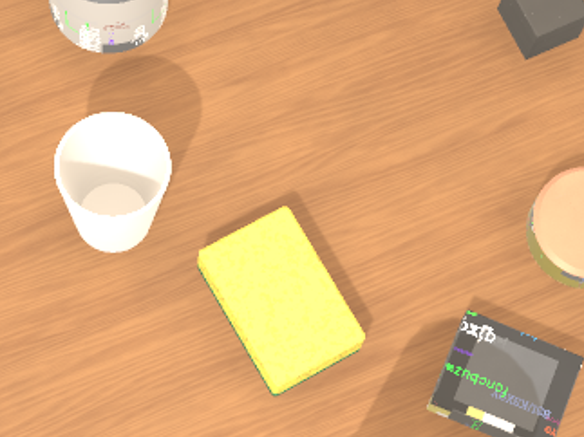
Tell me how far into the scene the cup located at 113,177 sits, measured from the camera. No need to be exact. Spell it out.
One hundred forty-one centimetres
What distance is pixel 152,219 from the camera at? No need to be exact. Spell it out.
One hundred thirty-eight centimetres
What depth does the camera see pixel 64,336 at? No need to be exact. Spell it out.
One hundred thirty-nine centimetres
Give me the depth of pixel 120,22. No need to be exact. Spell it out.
One hundred forty centimetres
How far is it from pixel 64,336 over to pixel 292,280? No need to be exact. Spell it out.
Sixteen centimetres
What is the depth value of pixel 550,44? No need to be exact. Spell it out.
One hundred forty-seven centimetres
